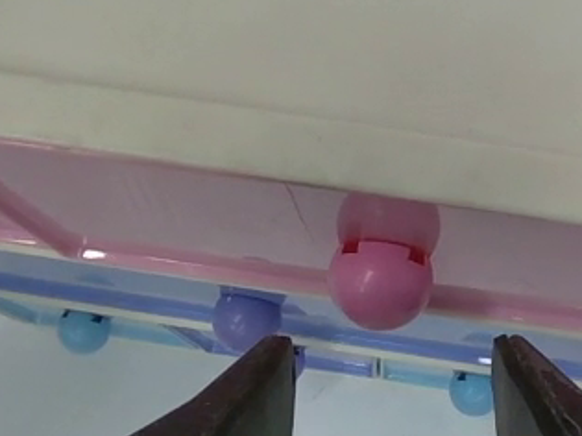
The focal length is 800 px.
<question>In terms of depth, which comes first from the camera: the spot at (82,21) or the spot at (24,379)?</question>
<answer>the spot at (82,21)</answer>
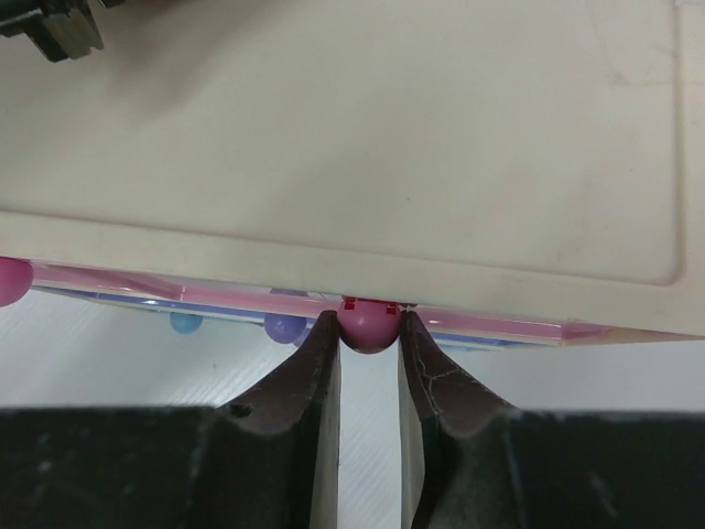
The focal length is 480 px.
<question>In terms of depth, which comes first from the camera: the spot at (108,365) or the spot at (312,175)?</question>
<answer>the spot at (312,175)</answer>
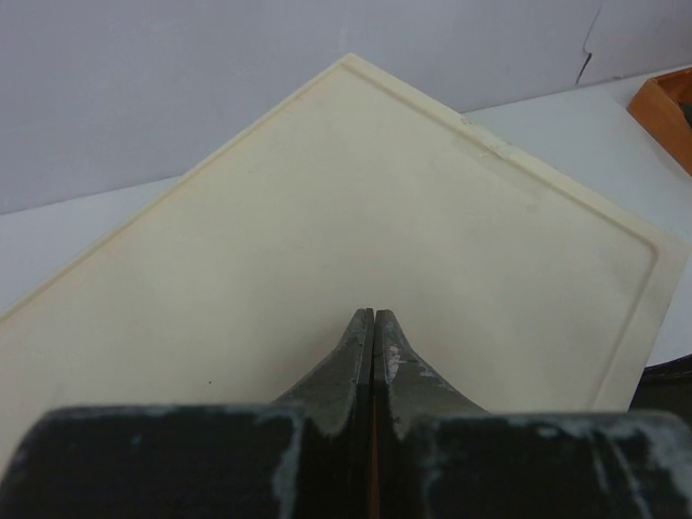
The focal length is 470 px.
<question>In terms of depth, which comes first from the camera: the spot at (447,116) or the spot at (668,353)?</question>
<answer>the spot at (447,116)</answer>
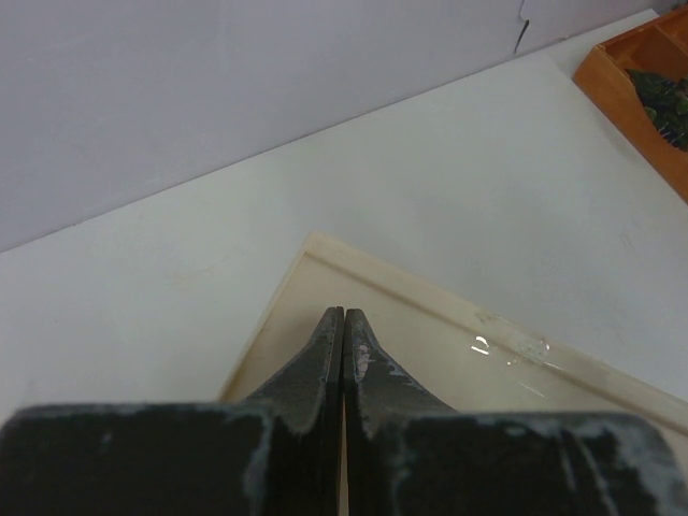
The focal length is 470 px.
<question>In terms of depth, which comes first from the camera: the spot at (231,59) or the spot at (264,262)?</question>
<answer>the spot at (231,59)</answer>
